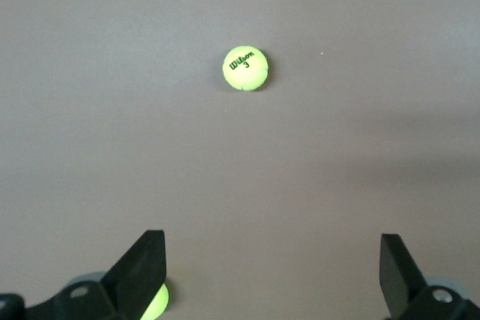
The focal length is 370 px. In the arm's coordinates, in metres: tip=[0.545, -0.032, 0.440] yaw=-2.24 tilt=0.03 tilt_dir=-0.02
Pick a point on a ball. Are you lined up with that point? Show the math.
Ball: at (246, 64)
Where the gripper would land: (296, 136)
Gap right in the image ≈ -0.070 m
Gap up in the image ≈ 0.116 m
Image right, in the arm's axes = (cos(yaw), sin(yaw)) = (cos(-2.24), sin(-2.24)) = (-0.620, -0.784)
Image up, in the arm's axes = (-sin(yaw), cos(yaw)) = (0.784, -0.620)
Move = gap right * image right + gap up * image up = -0.070 * (-0.620, -0.784) + 0.116 * (0.784, -0.620) = (0.134, -0.017) m
Target = tip + move = (0.545, -0.032) + (0.134, -0.017) = (0.679, -0.049) m
Distance to move = sqrt(0.134^2 + (-0.017)^2) = 0.135 m
Lined up (within 0.02 m)? 0.135 >= 0.02, so no
